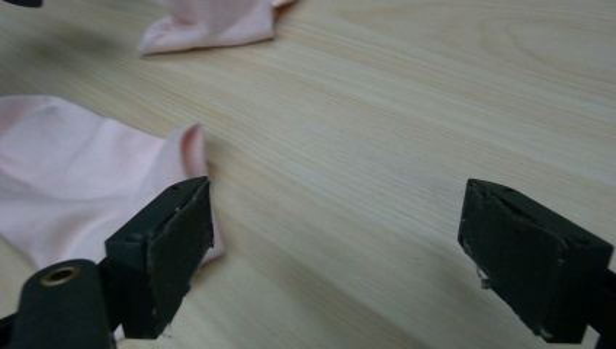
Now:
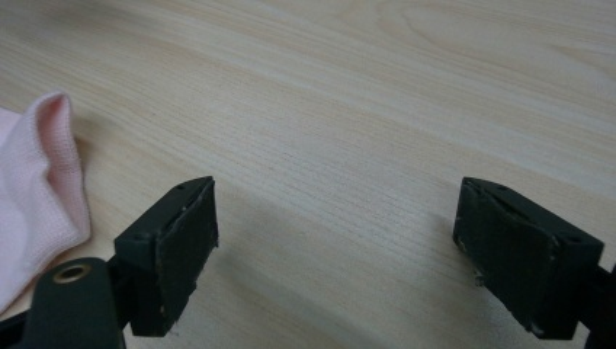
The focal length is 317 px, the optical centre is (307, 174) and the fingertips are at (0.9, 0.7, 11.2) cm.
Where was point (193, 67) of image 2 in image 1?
[299, 92]
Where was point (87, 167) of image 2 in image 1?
[214, 186]
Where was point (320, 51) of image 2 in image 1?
[421, 75]
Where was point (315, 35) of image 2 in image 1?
[415, 58]
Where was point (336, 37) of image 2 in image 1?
[436, 59]
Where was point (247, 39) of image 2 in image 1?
[348, 64]
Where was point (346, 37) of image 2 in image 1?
[447, 58]
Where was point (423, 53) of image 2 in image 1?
[533, 74]
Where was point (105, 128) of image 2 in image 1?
[225, 150]
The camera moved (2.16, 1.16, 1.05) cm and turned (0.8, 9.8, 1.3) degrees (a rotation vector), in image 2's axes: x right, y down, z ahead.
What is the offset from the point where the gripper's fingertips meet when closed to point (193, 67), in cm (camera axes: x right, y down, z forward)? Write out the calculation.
In image 1: (299, 92)
Lens distortion: small
Without the rotation = (299, 92) rotated by (-0.8, -9.8, -1.3) degrees = (242, 96)
Shift in x = 242 − 193 = 49 px
Pixels from centre = 242 − 307 = -65 px
Depth = (focal length × move right − pixels from centre × move ahead) / shift = (317 × 2.16 − (-65) × 1.05) / 49 = (684.72 − (-68.25)) / 49 = 752.97 / 49 = 15.4 cm
Right of the camera = (x − centre x) × depth / focal length = (193 − 307) × 15.4 / 317 = -5.5 cm
Down from the camera = (y − centre y) × depth / focal length = (67 − 174) × 15.4 / 317 = -5.2 cm
Offset = (right, down, depth) − fingertips = (-5.5, -5.2, 15.4) − (0.9, 0.7, 11.2) = (-6.4, -5.9, 4.2) cm
Is that point where the fingertips would close? no
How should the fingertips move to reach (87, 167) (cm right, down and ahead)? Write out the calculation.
In image 1: (214, 186)
Lens distortion: small
Without the rotation = (214, 186) rotated by (-0.8, -9.8, -1.3) degrees = (152, 194)
Shift in x = 152 − 87 = 65 px
Pixels from centre = 152 − 307 = -155 px
Depth = (focal length × move right − pixels from centre × move ahead) / shift = (317 × 2.16 − (-155) × 1.05) / 65 = (684.72 − (-162.75)) / 65 = 847.47 / 65 = 13.0 cm
Right of the camera = (x − centre x) × depth / focal length = (87 − 307) × 13.0 / 317 = -9.0 cm
Down from the camera = (y − centre y) × depth / focal length = (167 − 174) × 13.0 / 317 = -0.3 cm
Offset = (right, down, depth) − fingertips = (-9.0, -0.3, 13.0) − (0.9, 0.7, 11.2) = (-9.9, -1.0, 1.8) cm
Is that point where the fingertips would close? no
